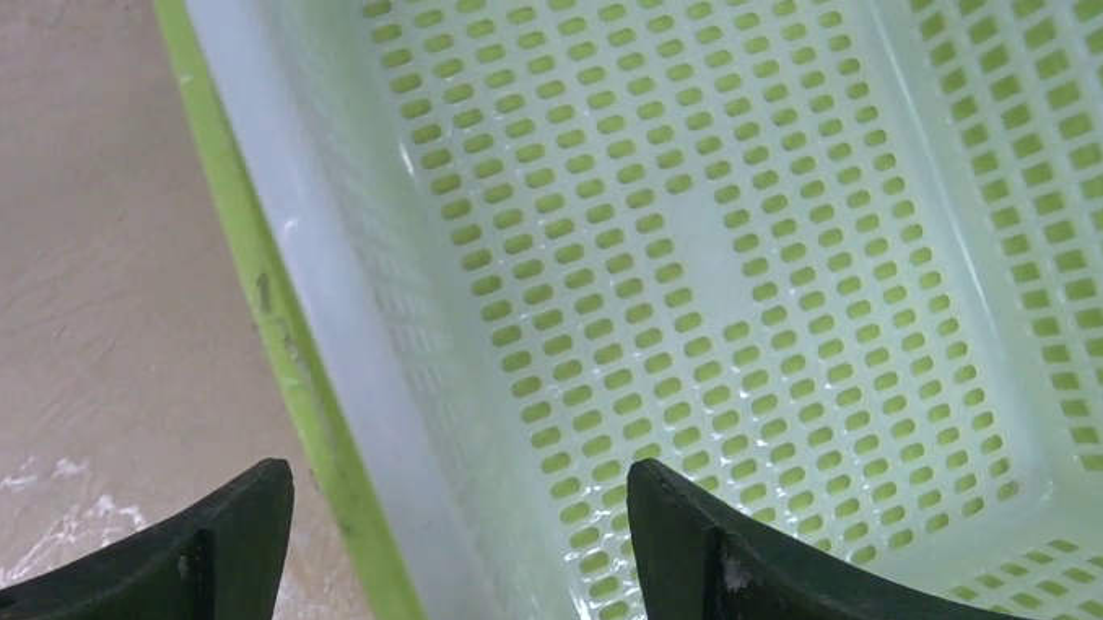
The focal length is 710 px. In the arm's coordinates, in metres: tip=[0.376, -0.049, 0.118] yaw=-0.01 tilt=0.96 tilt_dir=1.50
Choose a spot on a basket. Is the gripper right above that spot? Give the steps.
Basket: at (719, 236)
Going straight down, the gripper lands at: (460, 474)
Error right in the image ≈ 0.102 m
Error up in the image ≈ 0.082 m
Image right, in the arm's axes = (cos(yaw), sin(yaw)) = (cos(-0.01), sin(-0.01)) = (1.000, -0.010)
Image up, in the arm's axes = (-sin(yaw), cos(yaw)) = (0.010, 1.000)
Move = error right × image right + error up × image up = 0.102 × (1.000, -0.010) + 0.082 × (0.010, 1.000) = (0.103, 0.081) m
New position = tip + move = (0.376, -0.049) + (0.103, 0.081) = (0.479, 0.032) m
Length of the move = √(0.103² + 0.081²) = 0.131 m
Lined up (within 0.02 m)? 0.131 ≥ 0.02, so no
